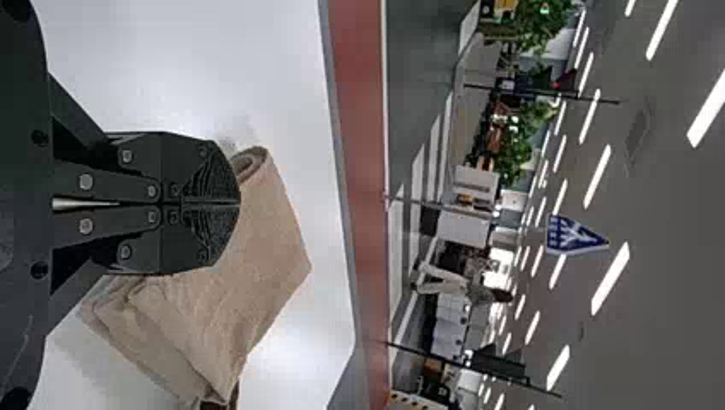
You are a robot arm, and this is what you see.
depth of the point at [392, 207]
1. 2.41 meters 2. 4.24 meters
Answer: 2
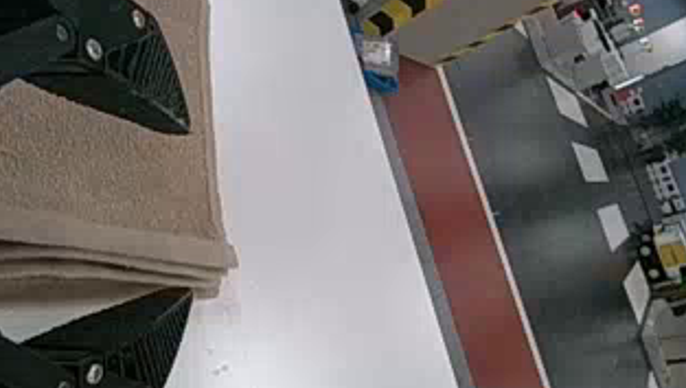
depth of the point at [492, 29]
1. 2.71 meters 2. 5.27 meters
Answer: 1
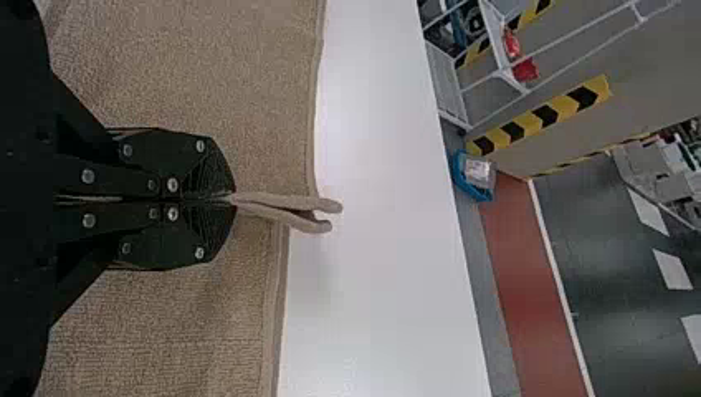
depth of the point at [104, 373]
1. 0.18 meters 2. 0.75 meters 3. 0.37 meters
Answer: 1
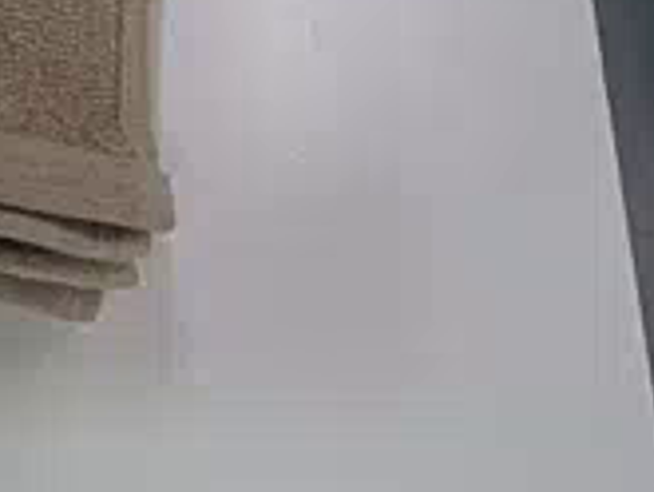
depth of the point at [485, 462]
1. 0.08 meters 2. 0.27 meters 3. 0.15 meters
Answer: 2
